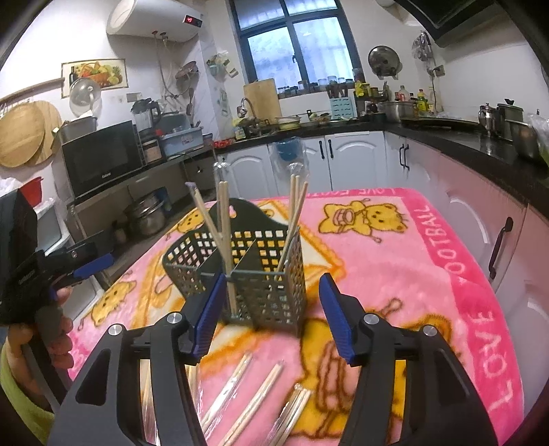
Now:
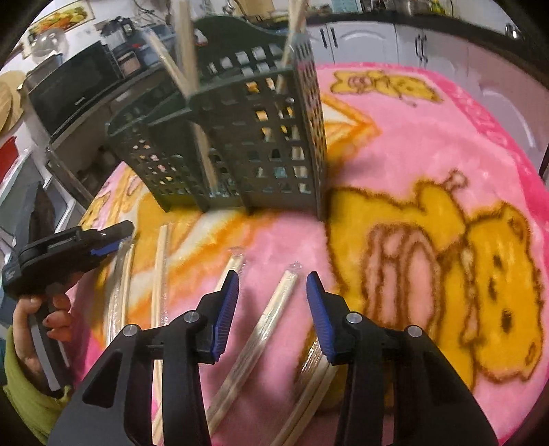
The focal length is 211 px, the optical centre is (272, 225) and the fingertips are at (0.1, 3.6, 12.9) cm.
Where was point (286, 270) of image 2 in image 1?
[276, 363]
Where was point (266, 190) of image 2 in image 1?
[266, 320]
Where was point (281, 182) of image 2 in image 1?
[276, 317]
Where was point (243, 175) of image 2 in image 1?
[254, 311]
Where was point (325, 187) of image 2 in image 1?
[302, 317]
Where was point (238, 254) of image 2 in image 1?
[249, 353]
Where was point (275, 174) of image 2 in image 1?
[273, 313]
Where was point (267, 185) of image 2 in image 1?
[267, 318]
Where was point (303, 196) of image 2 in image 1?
[287, 325]
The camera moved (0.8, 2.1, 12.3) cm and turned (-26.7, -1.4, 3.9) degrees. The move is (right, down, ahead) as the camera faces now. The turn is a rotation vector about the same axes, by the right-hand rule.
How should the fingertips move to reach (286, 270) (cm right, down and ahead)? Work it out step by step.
Same point in image 1: (276, 363)
Lens distortion: too large to triangulate
Depth by eye ~ 13.5 cm
Right of the camera = (x - centre x) * depth / focal length = (286 - 272) * 13.5 / 211 = 0.9 cm
Down from the camera = (y - centre y) * depth / focal length = (270 - 225) * 13.5 / 211 = 2.9 cm
From the fingertips = (right, down, depth) - fingertips = (0.9, 2.9, 13.5) - (0.1, 3.6, 12.9) = (0.8, -0.7, 0.6) cm
Between the fingers? maybe
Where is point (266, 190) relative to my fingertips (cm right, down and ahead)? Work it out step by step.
Same point in image 1: (266, 320)
Lens distortion: too large to triangulate
Depth by eye ~ 15.4 cm
Right of the camera = (x - centre x) * depth / focal length = (266 - 272) * 15.4 / 211 = -0.4 cm
Down from the camera = (y - centre y) * depth / focal length = (190 - 225) * 15.4 / 211 = -2.6 cm
From the fingertips = (right, down, depth) - fingertips = (-0.4, -2.6, 15.4) - (0.1, 3.6, 12.9) = (-0.5, -6.2, 2.5) cm
Between the fingers? no
